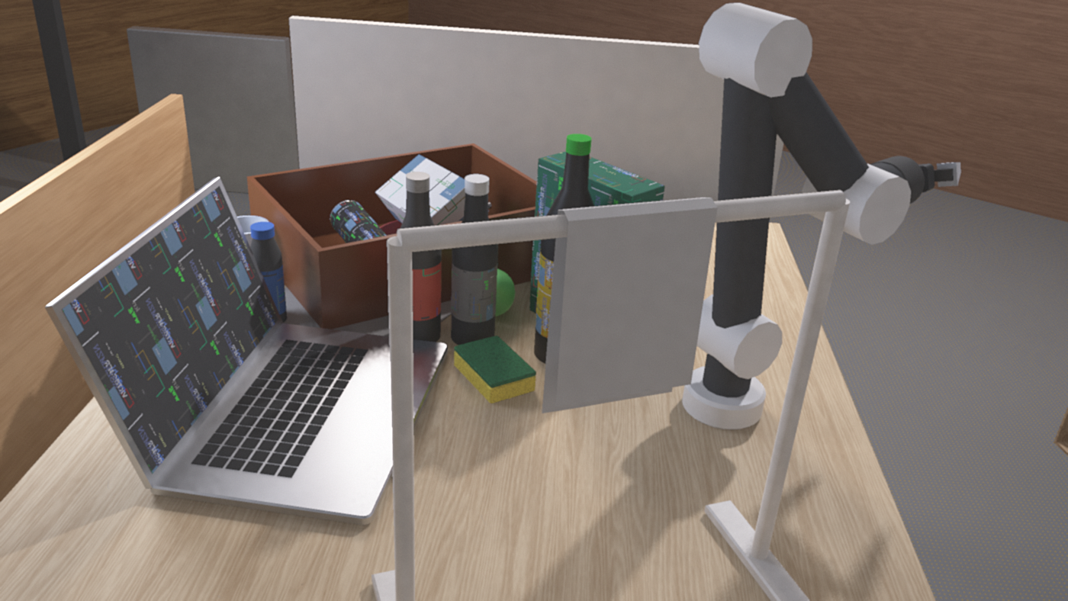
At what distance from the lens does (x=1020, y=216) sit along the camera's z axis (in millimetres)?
3723

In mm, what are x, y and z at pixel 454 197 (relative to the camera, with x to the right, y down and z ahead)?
(-116, -150, 1327)

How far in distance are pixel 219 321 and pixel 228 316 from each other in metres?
0.021

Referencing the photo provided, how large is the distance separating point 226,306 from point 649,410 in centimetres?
53.3

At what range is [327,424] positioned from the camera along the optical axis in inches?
41.03

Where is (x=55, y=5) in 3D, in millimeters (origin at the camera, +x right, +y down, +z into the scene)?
(-1589, -979, 3037)

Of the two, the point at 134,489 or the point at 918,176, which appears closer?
the point at 134,489

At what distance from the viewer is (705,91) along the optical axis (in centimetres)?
171.3

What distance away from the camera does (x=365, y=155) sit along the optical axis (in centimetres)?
182.4

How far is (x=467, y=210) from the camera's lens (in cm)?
115.8

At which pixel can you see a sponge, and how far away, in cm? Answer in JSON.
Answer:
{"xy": [494, 369], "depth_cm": 113.4}

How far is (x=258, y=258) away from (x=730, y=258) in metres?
0.611

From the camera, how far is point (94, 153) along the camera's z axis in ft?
4.514

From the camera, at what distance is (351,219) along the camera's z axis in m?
1.347

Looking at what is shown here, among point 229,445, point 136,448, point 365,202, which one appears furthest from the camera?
point 365,202

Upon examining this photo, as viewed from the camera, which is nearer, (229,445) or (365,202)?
(229,445)

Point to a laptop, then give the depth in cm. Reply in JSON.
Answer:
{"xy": [233, 374], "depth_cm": 110.4}

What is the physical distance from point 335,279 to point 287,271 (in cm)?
14.3

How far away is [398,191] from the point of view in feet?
4.631
